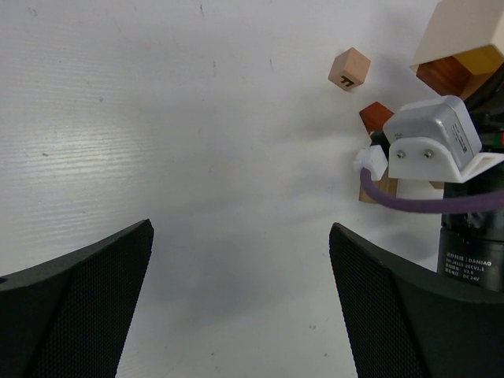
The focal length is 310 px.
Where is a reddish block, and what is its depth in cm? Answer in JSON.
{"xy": [376, 116], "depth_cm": 35.9}
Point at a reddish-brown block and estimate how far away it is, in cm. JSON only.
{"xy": [442, 73], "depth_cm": 28.0}
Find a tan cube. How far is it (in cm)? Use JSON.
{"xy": [349, 69], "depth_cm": 33.3}
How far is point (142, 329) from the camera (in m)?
0.280
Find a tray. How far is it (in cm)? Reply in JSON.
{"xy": [465, 27], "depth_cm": 25.5}
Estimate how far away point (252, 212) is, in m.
0.321
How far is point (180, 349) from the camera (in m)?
0.293
